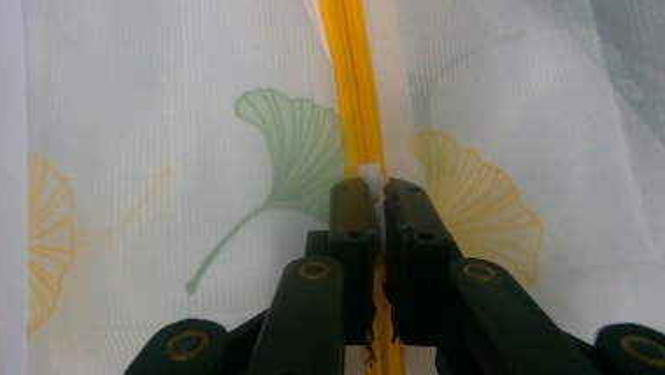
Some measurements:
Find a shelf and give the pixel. Not in the image
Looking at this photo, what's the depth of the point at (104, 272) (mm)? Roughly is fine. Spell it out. One hundred twelve millimetres
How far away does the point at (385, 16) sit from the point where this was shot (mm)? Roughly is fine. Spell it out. One hundred seventeen millimetres
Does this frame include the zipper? Yes
